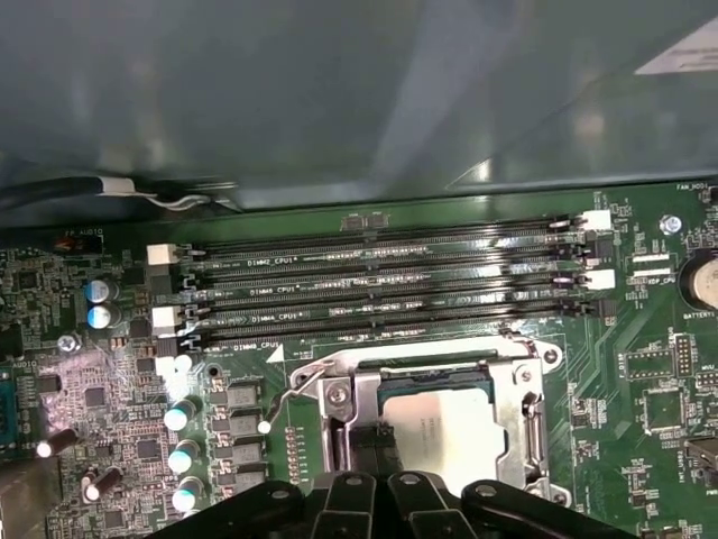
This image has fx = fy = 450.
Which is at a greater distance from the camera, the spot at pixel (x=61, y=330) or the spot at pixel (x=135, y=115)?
Of the spot at pixel (x=61, y=330) and the spot at pixel (x=135, y=115), the more distant from the viewpoint is the spot at pixel (x=61, y=330).

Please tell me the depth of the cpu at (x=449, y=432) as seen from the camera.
The z-distance from the camera to the cpu at (x=449, y=432) is 0.160 metres.

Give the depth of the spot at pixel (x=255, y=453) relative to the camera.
The depth of the spot at pixel (x=255, y=453) is 0.157 metres.

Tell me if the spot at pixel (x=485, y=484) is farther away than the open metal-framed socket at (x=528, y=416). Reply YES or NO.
NO

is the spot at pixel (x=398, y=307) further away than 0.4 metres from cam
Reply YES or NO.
NO

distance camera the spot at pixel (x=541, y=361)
The photo places the spot at pixel (x=541, y=361) at a depth of 0.169 metres.

